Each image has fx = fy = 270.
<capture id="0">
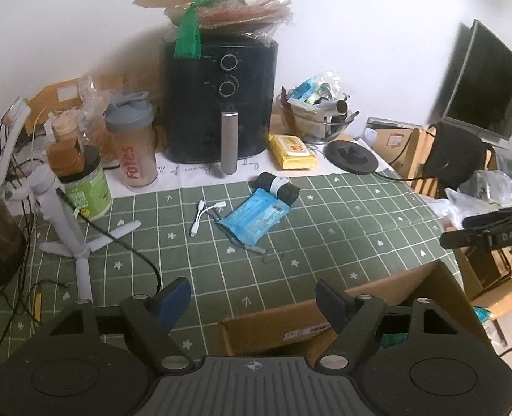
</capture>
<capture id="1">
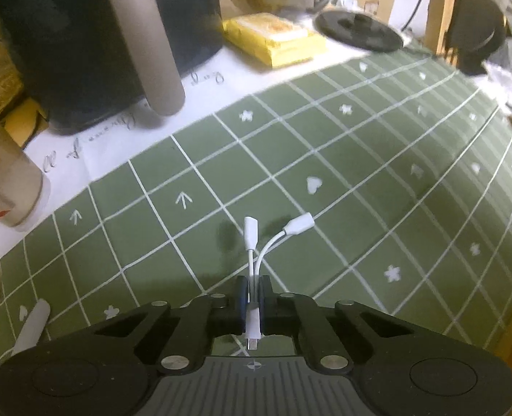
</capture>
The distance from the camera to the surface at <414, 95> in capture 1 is 28.6 cm.
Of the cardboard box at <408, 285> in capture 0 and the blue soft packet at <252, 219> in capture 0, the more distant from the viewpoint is the blue soft packet.
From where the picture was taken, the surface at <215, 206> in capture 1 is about 21.1 cm away.
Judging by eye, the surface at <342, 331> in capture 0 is 7.2 cm from the camera.
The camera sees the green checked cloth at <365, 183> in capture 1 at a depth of 22.1 cm.
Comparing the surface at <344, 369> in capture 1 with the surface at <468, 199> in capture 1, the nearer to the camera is the surface at <344, 369> in capture 1.
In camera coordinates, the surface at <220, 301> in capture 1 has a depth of 10.2 cm.
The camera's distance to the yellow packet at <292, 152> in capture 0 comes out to 61.7 cm.
